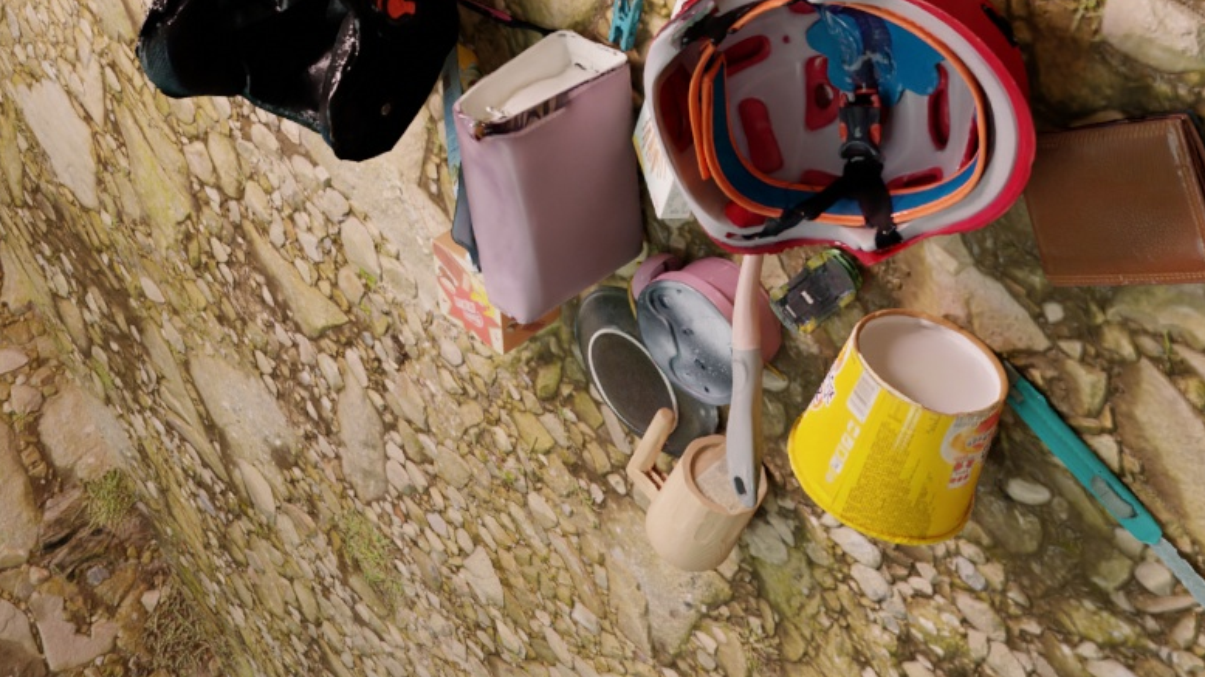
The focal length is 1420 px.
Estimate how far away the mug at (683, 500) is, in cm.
126.6
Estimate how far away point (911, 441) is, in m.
0.93
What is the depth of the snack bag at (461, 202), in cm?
123.0
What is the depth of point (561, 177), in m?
1.11
